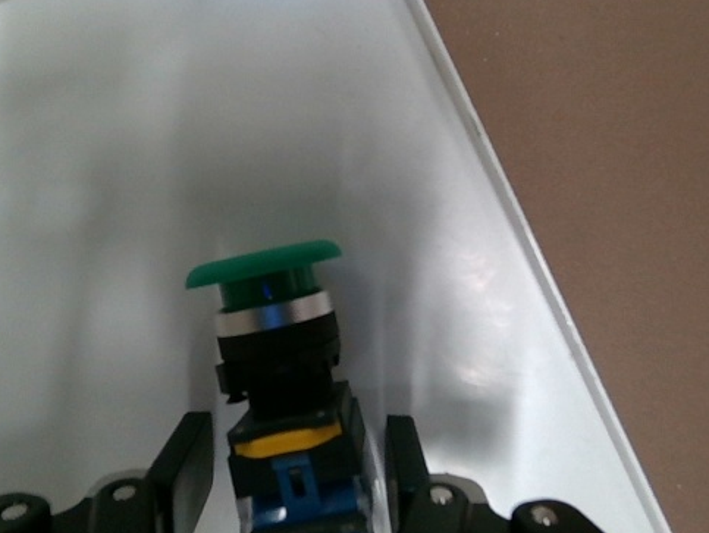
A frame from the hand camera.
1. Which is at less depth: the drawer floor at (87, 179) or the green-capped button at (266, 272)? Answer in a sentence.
Between the drawer floor at (87, 179) and the green-capped button at (266, 272), the one more in the foreground is the green-capped button.
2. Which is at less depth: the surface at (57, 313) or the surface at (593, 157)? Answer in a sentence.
Between the surface at (57, 313) and the surface at (593, 157), the one more in the foreground is the surface at (57, 313).
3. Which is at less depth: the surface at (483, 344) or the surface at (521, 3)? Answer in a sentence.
Between the surface at (483, 344) and the surface at (521, 3), the one more in the foreground is the surface at (483, 344).
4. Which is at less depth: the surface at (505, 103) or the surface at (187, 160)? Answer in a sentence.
Between the surface at (505, 103) and the surface at (187, 160), the one more in the foreground is the surface at (187, 160).
